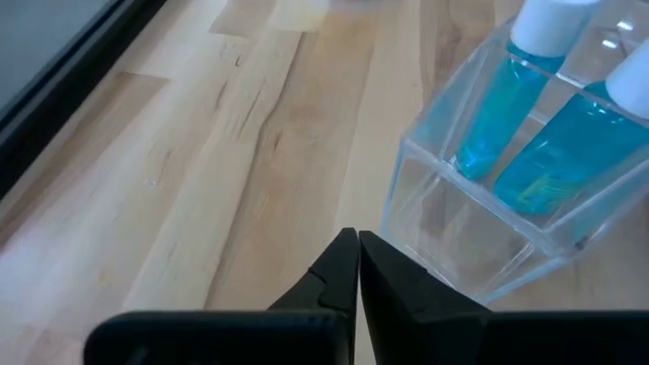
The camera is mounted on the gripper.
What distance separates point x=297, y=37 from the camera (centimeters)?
26.0

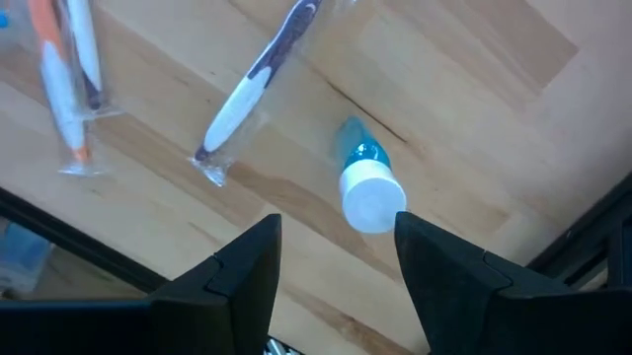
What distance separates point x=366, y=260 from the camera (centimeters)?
22.6

